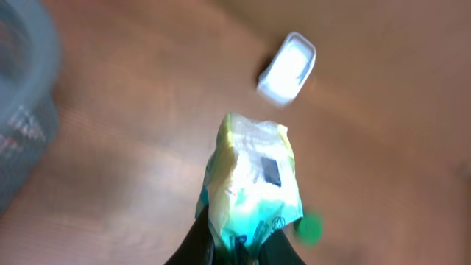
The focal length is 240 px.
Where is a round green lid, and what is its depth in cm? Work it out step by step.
Location: (310, 224)
Endpoints: (299, 239), (321, 217)
Size in pixels = sqrt((321 - 299)^2 + (239 - 217)^2) = 31 px
Physical size: about 6.8 cm
Depth = focal length * physical size / size in pixels = 240 * 6.8 / 31 = 52.6 cm
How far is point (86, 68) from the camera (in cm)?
45.1
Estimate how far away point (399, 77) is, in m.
0.594
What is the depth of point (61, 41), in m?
0.441
